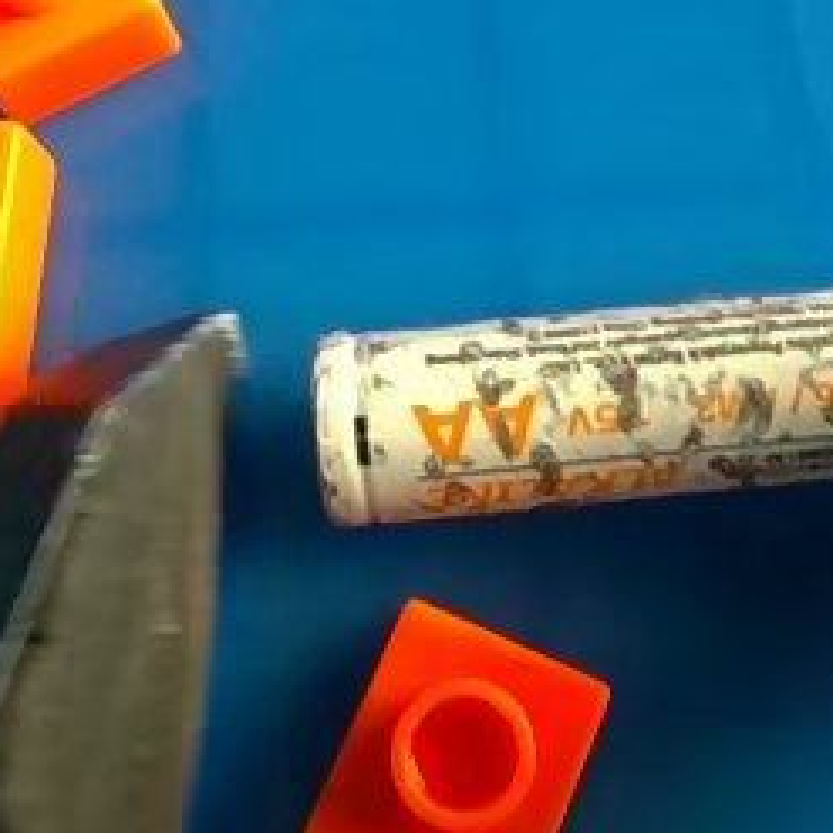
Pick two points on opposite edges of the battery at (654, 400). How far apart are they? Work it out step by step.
Physical size ≈ 1.4 cm
Endpoints: (646, 309), (663, 494)
Size in the image = √((663 - 646)² + (494 - 309)²) = 186 px
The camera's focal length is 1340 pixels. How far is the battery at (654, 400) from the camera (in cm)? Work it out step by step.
Distance = focal length × physical size / size in the image = 1340 × 1.4 / 186 = 10.1 cm
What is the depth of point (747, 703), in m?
0.099
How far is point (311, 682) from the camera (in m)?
0.101
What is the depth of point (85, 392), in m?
0.084
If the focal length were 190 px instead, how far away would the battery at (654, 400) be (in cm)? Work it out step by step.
Distance = focal length × physical size / size in the image = 190 × 1.4 / 186 = 1.4 cm
